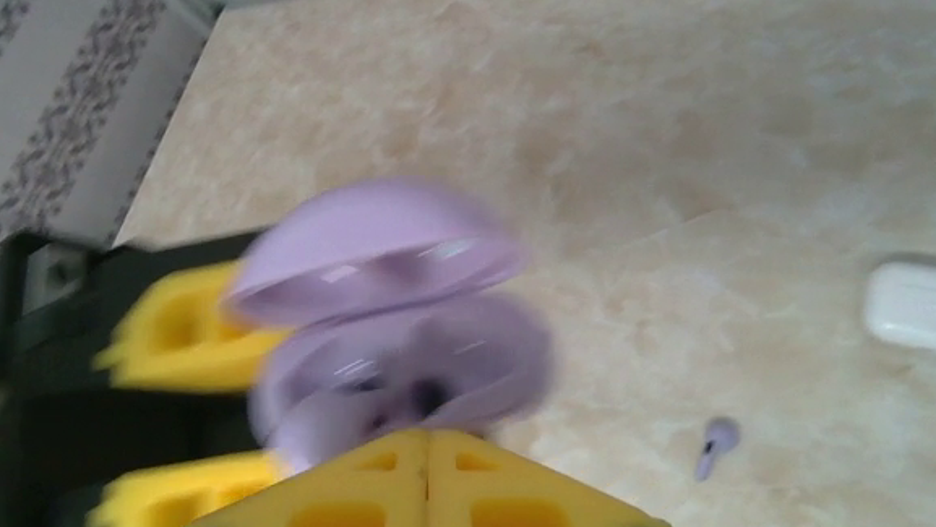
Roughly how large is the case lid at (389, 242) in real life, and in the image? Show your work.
Physical size ≈ 4.0 cm
Endpoints: (239, 272), (497, 221)
Size in the image = √((497 - 239)² + (272 - 221)²) = 263 px
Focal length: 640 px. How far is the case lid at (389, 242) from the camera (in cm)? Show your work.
Depth = focal length · physical size / size in the image = 640 · 4.0 / 263 = 9.7 cm
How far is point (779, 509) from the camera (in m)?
0.332
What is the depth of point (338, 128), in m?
0.624
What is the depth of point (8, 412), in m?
0.123
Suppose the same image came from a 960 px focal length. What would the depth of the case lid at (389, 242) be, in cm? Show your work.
Depth = focal length · physical size / size in the image = 960 · 4.0 / 263 = 14.6 cm
